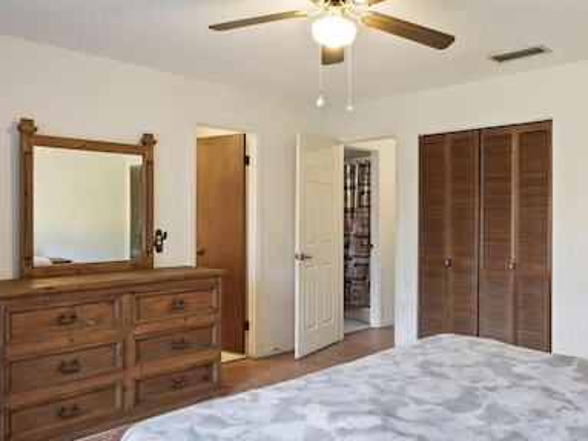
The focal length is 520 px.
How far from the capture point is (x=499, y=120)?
3884mm

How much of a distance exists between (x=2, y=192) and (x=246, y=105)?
6.37 ft

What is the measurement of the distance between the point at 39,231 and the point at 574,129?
11.8ft

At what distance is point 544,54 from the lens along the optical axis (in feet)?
10.9

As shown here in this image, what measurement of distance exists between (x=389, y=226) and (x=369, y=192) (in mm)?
469

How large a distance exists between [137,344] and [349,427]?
85.3 inches

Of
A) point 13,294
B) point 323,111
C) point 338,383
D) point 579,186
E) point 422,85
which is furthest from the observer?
point 323,111

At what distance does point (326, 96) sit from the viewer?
4.62 meters

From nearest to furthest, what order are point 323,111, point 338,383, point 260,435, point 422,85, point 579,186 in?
1. point 260,435
2. point 338,383
3. point 579,186
4. point 422,85
5. point 323,111

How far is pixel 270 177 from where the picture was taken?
468cm

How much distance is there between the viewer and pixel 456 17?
2762 millimetres

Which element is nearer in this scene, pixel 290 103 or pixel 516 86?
pixel 516 86

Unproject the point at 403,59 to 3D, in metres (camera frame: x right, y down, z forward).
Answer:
(0.74, -1.09, 3.49)

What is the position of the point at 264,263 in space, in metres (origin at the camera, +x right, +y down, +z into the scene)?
(-0.24, 0.38, 4.65)

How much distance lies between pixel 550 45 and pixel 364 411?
2714mm

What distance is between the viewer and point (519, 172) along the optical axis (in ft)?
12.4

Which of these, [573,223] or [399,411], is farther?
[573,223]

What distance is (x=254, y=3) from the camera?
8.83 feet

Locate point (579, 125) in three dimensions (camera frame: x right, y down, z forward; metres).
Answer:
(1.99, -0.67, 3.45)

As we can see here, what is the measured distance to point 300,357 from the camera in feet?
14.9

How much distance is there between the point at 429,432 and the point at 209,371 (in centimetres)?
245

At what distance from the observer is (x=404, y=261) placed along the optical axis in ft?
14.9

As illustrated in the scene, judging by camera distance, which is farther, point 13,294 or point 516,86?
point 516,86
